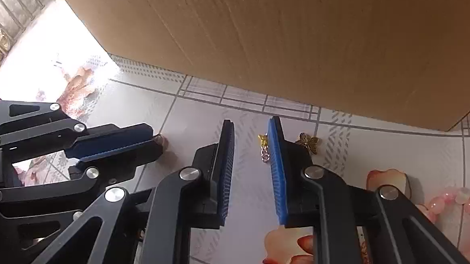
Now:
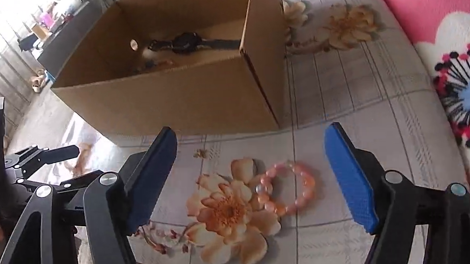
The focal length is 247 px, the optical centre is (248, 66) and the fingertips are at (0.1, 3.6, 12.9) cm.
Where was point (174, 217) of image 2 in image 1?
[234, 258]
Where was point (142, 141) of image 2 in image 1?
[181, 86]
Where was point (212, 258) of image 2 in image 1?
out of view
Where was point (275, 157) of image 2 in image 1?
[438, 178]
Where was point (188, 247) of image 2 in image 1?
out of view
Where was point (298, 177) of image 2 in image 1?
[468, 219]
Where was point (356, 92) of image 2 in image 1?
out of view
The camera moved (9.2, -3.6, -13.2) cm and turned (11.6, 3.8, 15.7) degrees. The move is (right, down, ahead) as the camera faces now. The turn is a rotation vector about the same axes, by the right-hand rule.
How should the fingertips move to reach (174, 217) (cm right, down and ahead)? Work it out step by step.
In image 1: (234, 258)
Lens distortion: large, but it has little effect on this depth
Without the rotation = (234, 258) rotated by (-11.6, -3.8, -15.7) degrees = (285, 352)
Disparity in y = 352 - 217 = 135 px
Pixels from centre = 352 - 66 = 286 px
Depth = (focal length * move down - pixels from centre * move ahead) / disparity = (247 * (-3.6) - 286 * (-13.2)) / 135 = (-889.2 - (-3775.2)) / 135 = 2886 / 135 = 21.4 cm
Right of the camera ~ -7.7 cm
Down from the camera ~ 15.7 cm
Offset = (right, down, depth) - fingertips = (-7.7, 15.7, 21.4) - (0.1, 3.6, 12.9) = (-7.8, 12.1, 8.5) cm
Between the fingers? no
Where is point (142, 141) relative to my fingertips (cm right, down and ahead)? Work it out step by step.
In image 1: (181, 86)
Lens distortion: too large to triangulate
Depth by eye ~ 29.7 cm
Right of the camera ~ -14.2 cm
Down from the camera ~ 9.9 cm
Offset = (right, down, depth) - fingertips = (-14.2, 9.9, 29.7) - (0.1, 3.6, 12.9) = (-14.3, 6.3, 16.8) cm
Between the fingers? no
